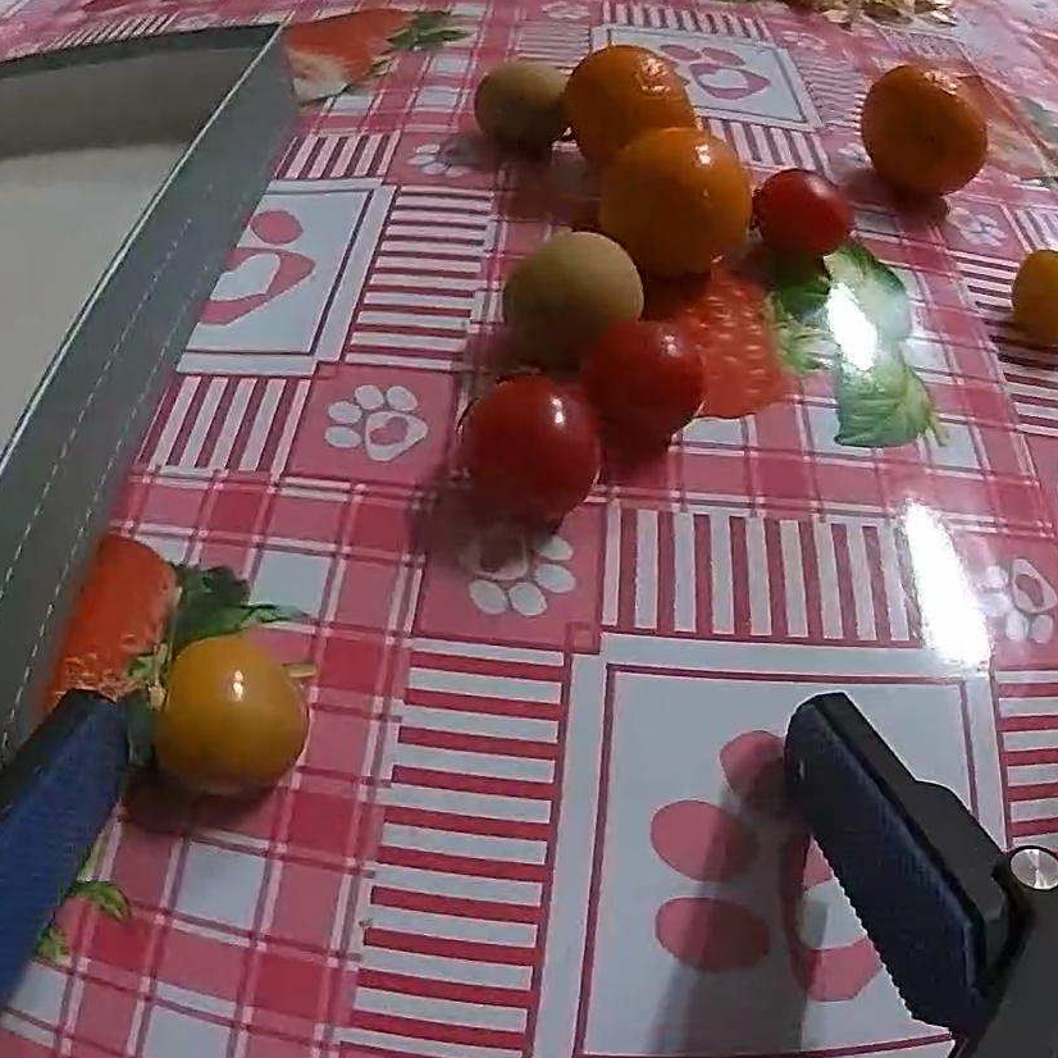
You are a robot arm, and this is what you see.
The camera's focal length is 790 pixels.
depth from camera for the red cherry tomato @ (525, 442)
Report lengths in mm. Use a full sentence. The distance between the lens and the red cherry tomato @ (525, 442) is 125 mm.
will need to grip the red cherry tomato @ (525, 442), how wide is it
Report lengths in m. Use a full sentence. To grasp the red cherry tomato @ (525, 442), the gripper must open about 0.022 m.
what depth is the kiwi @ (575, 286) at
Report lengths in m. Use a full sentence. Measured from the camera, the kiwi @ (575, 286) is 0.144 m away.
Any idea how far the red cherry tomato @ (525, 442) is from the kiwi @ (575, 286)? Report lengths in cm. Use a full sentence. As the crow flies, the red cherry tomato @ (525, 442) to the kiwi @ (575, 286) is 3.7 cm.
